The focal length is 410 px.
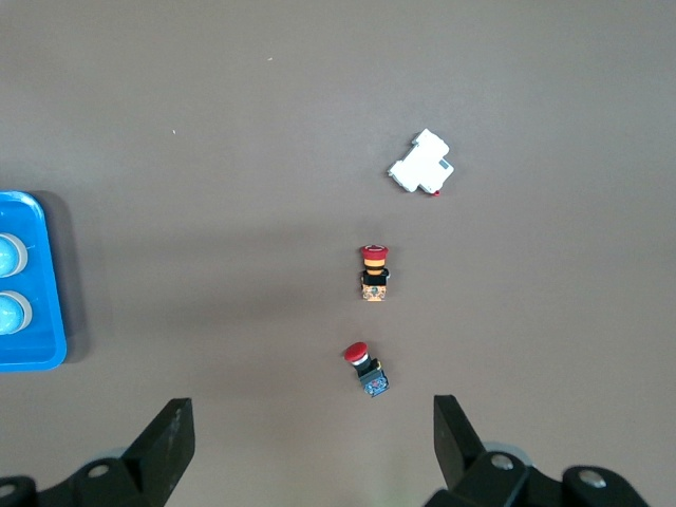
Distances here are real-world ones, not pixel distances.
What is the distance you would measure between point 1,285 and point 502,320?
756 millimetres

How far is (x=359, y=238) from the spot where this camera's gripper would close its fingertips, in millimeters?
447

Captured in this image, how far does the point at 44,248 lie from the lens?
565 mm

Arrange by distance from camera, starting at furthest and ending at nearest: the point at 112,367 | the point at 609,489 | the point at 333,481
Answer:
the point at 333,481
the point at 112,367
the point at 609,489

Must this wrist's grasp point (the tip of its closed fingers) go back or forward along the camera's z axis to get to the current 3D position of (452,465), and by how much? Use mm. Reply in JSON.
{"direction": "back", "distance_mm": 41}

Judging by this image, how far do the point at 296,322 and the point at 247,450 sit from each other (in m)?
0.23

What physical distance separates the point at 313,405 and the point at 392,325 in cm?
18.1

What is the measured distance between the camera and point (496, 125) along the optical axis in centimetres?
57.3

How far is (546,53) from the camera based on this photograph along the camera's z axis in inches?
21.87

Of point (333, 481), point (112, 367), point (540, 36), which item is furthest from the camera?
point (333, 481)

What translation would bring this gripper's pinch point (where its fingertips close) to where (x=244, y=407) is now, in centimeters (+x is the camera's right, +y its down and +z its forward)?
(-14.2, 18.2, 48.5)

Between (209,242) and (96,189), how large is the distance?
17.7 centimetres

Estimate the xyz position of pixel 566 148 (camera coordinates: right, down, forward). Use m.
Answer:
(0.323, -0.153, 0.579)

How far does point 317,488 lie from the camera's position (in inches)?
26.66

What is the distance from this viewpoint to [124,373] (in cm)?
63.6

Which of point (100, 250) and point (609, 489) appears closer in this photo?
point (609, 489)

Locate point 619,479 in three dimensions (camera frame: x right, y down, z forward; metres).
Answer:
(0.066, 0.053, 0.096)

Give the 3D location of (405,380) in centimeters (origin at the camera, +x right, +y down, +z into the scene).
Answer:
(10.2, 19.8, 64.3)

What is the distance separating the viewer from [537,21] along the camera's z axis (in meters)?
0.55

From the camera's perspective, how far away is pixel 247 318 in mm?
621

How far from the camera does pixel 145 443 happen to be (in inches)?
4.62

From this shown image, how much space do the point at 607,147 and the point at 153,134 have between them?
64.5cm

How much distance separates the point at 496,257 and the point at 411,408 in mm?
273

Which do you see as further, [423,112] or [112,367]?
[112,367]

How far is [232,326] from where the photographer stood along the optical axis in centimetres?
62.4

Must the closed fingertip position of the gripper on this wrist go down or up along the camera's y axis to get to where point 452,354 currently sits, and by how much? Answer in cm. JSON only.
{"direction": "down", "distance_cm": 9.5}

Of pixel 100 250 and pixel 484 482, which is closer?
pixel 484 482
